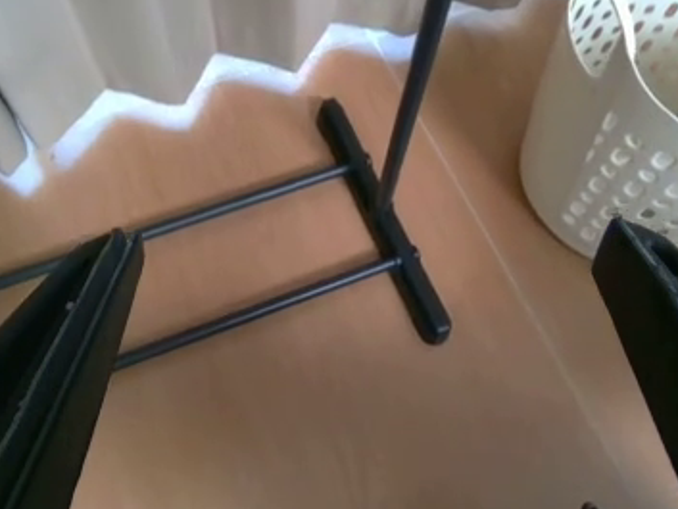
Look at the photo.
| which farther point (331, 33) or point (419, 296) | Point (331, 33) |
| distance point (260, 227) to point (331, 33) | 37.4 cm |
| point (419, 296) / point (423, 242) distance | 10.3 cm |
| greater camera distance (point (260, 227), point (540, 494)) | Point (260, 227) |
